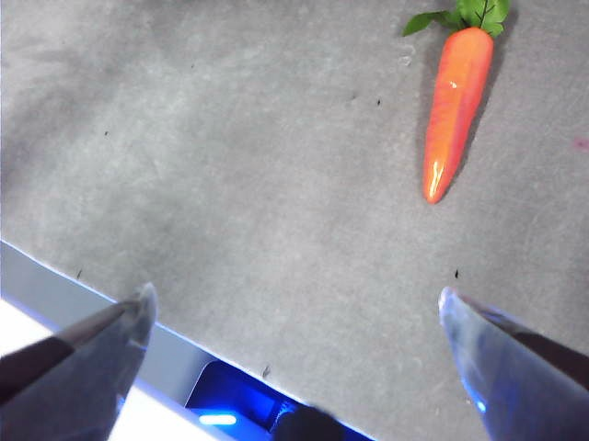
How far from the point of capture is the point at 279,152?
1.254 feet

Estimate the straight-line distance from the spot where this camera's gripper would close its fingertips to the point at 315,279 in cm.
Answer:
20.3

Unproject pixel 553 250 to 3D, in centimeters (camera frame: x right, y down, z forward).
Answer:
(17.5, 2.2, 29.0)

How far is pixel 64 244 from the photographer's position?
0.424 m

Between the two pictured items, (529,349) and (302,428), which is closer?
(529,349)

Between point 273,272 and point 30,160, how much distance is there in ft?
1.106

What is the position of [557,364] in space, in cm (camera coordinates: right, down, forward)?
(5.4, 3.1, 8.7)

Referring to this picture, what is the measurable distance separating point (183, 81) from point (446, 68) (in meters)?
0.271

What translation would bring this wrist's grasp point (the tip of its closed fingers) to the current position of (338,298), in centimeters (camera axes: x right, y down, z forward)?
(2.9, 3.6, 19.1)

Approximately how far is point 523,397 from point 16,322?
467 mm

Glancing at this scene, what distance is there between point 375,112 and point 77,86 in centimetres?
36.2

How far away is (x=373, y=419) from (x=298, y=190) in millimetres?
188

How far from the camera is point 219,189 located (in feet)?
1.275

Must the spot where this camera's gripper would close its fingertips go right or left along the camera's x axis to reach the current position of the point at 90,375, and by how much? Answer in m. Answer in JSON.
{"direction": "left", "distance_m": 0.048}

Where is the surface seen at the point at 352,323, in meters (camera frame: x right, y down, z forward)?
(0.039, 0.080, 0.315)

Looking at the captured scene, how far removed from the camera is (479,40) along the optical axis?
1.041ft

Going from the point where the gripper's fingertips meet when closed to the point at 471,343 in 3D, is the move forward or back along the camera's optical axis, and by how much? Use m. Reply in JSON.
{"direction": "back", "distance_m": 0.020}

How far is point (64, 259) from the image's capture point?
16.46 inches

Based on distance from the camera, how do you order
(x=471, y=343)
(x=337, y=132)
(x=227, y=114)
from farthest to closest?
(x=227, y=114) > (x=337, y=132) > (x=471, y=343)

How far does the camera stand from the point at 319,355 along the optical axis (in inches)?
12.41

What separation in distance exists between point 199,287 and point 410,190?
0.651 feet

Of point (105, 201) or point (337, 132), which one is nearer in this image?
point (337, 132)

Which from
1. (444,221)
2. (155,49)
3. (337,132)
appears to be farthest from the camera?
(155,49)

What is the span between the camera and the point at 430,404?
0.928 ft

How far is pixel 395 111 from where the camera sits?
36.2 centimetres

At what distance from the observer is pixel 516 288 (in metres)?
0.289

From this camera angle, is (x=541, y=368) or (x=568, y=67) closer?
(x=541, y=368)
